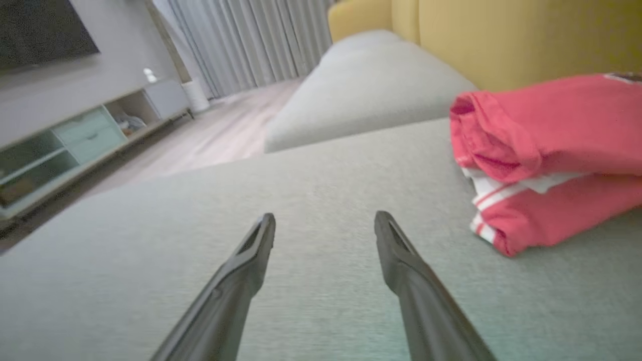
**Question:** Is the point at (531,27) more than 90 centimetres from where the picture was taken? (Y/N)
**Answer:** N.

**Question:** Between the point at (404,123) and the garment seen at (551,125), what's the distance? Reply in plain English.
**Answer:** 39.3 centimetres or so.

**Question:** Between the point at (404,123) and the garment seen at (551,125), what's closest to the camera? Reply in plain English.
**Answer:** It looks like the garment seen at (551,125) is nearer.

**Question:** Say whether the point at (81,62) sits closer to the lens than the point at (194,52) does. (Y/N)
**Answer:** Y.

**Question:** What is the depth value of the point at (129,31)? Reply in plain English.
**Answer:** I'd estimate 251.5 centimetres.

**Question:** Is the point at (231,236) or the point at (364,241) the nearer one? Reply in plain English.
**Answer:** The nearer one is the point at (364,241).

